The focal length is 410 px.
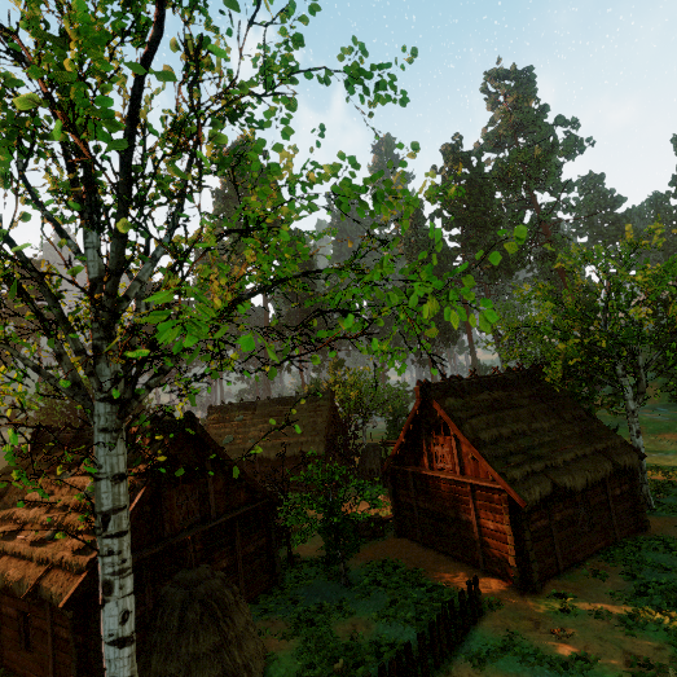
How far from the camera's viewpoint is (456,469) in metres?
18.4

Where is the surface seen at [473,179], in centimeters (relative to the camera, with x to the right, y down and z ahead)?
(2102, -2486, 6500)

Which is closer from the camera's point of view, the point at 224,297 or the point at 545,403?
the point at 224,297

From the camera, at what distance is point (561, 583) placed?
15372mm

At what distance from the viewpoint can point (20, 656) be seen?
45.8 ft

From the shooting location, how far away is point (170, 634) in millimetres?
10810

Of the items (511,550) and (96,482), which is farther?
(511,550)

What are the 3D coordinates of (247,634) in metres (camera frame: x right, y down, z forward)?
(-2.59, 8.47, 11.75)

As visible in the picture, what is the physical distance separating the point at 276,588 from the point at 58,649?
7944 millimetres

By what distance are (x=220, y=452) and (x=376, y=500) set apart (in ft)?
23.0

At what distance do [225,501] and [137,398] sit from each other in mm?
9998

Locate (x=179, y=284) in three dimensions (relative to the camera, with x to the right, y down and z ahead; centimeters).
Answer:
(-203, -69, 528)

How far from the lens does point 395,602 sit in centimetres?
1545

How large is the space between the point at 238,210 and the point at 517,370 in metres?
20.6

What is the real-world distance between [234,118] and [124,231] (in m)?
6.06

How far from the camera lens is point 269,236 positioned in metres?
12.4

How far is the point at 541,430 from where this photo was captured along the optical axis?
1884cm

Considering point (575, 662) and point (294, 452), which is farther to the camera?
point (294, 452)

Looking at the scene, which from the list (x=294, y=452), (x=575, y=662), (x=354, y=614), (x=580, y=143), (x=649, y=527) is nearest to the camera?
(x=575, y=662)

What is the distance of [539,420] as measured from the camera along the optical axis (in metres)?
19.4

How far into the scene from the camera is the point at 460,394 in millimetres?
19225

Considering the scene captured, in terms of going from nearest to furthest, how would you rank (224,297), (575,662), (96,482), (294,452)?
(224,297) → (96,482) → (575,662) → (294,452)

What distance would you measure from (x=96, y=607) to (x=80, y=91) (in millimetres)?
13914
